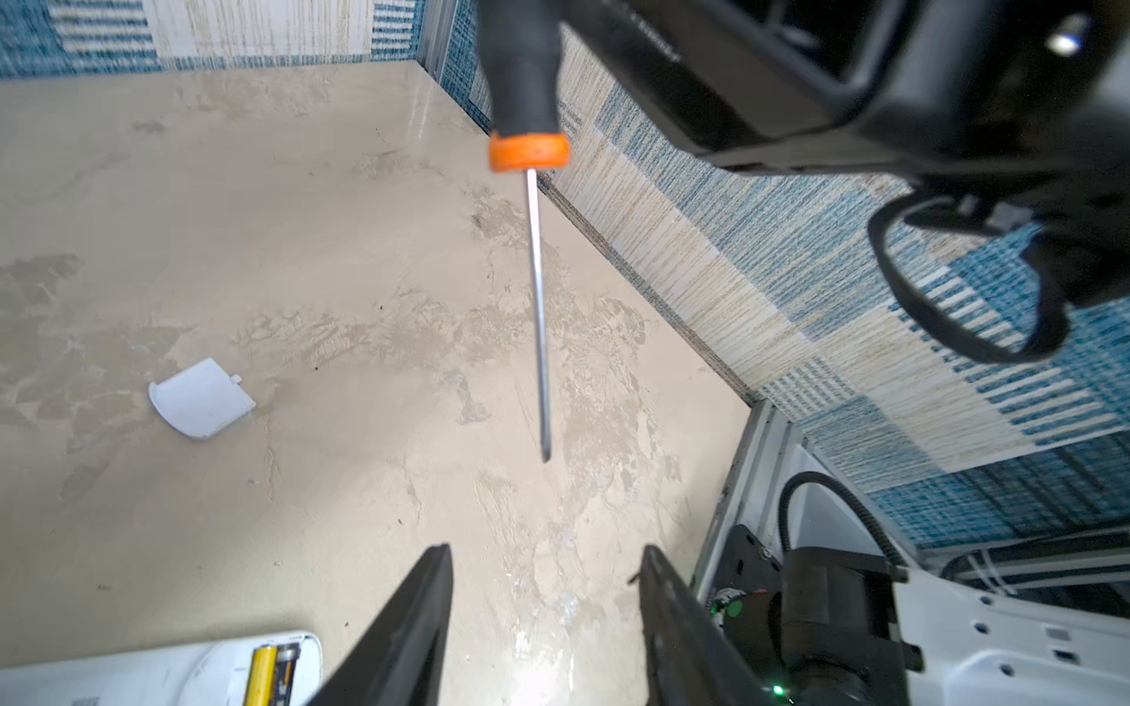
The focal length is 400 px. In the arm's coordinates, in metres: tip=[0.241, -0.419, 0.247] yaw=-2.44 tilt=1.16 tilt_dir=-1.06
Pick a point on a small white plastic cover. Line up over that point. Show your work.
Small white plastic cover: at (201, 399)
Spot straight below the gripper: (394, 632)
Offset right in the image: about -0.158 m
Offset up in the image: about 0.123 m
Image right, in the arm's axes = (cos(yaw), sin(yaw)) = (cos(-2.44), sin(-2.44)) = (-0.764, -0.645)
Image up, in the arm's axes = (-sin(yaw), cos(yaw)) = (0.645, -0.764)
Move = offset right * image right + offset up * image up = -0.158 * (-0.764, -0.645) + 0.123 * (0.645, -0.764) = (0.200, 0.008) m
Target = tip + move = (0.241, -0.419) + (0.200, 0.008) = (0.441, -0.411) m
Length of the move = sqrt(0.200^2 + 0.008^2) = 0.200 m
Lined up before moving (within 0.02 m)? 0.200 >= 0.02, so no
